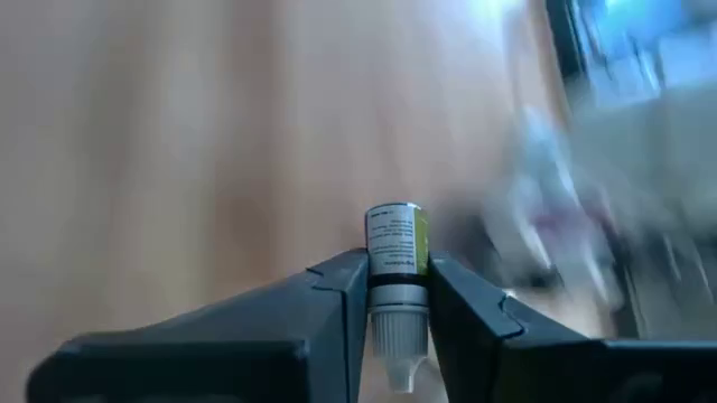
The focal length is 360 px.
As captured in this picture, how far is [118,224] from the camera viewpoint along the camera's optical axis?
160 mm

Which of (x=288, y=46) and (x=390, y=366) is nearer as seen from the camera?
(x=390, y=366)

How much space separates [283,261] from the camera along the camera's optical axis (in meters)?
0.196

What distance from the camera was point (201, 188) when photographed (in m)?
0.183

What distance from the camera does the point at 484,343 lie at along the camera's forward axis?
6.3 cm

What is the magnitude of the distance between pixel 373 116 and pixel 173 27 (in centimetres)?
13.1

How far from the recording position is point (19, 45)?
0.519 ft

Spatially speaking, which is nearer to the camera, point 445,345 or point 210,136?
point 445,345

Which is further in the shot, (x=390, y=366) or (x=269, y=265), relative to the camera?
(x=269, y=265)

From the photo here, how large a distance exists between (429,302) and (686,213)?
8.97 inches

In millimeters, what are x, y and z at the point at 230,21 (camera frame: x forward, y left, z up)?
(216, 81, 109)

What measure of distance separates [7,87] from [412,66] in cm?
24.4

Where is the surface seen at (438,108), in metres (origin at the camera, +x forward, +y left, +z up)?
(0.296, -0.060, 0.078)

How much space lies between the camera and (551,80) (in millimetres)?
412

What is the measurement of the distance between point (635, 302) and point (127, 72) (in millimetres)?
446

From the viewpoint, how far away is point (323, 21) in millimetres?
254

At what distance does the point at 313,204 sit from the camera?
21.3cm

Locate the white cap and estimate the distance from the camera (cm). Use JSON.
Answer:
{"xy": [394, 293], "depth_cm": 9.4}
